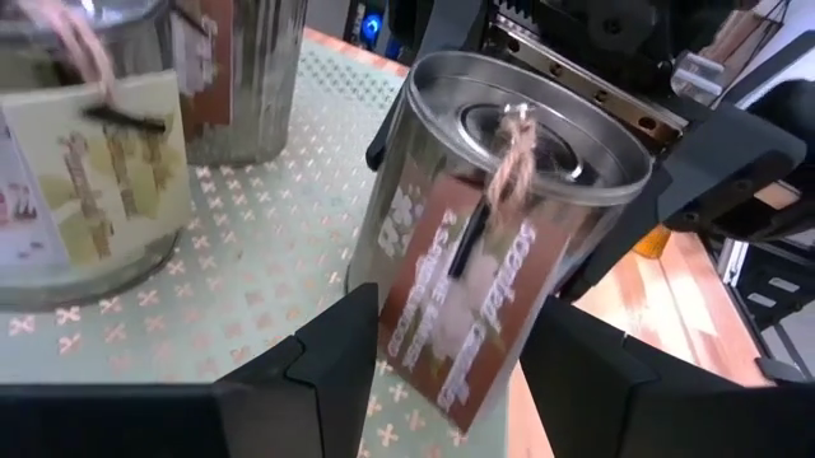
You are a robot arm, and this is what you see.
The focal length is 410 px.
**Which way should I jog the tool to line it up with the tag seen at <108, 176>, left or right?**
Left

